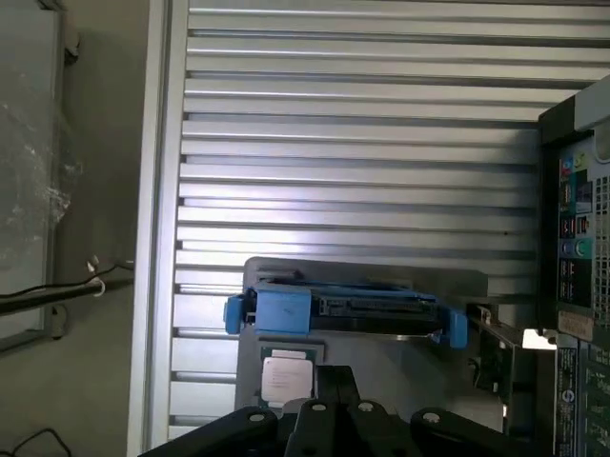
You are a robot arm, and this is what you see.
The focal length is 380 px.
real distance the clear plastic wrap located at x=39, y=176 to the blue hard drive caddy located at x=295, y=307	1168 millimetres.
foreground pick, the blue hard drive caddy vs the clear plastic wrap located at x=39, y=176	The blue hard drive caddy.
